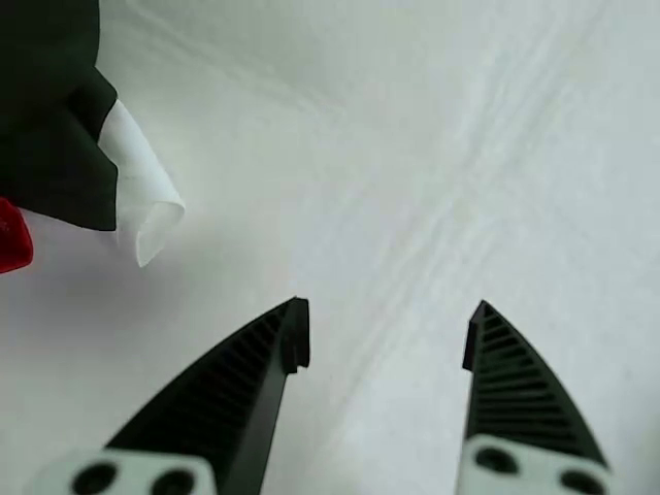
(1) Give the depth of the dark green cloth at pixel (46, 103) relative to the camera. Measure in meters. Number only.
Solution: 0.158
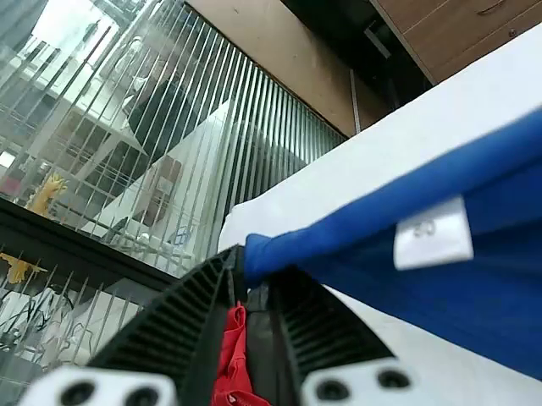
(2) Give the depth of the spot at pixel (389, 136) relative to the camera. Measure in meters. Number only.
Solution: 0.554
